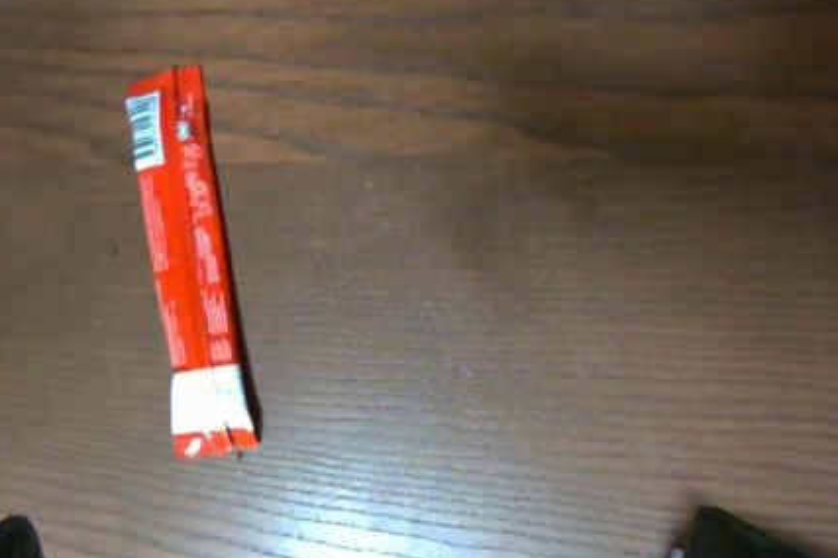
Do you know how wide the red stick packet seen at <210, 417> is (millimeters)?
30 mm
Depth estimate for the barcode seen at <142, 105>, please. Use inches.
10.2 in
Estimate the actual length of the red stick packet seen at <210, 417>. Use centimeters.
15.7 cm
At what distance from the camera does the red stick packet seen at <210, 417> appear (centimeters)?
25.5 cm
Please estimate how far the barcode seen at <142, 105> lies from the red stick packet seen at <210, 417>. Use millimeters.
131 mm
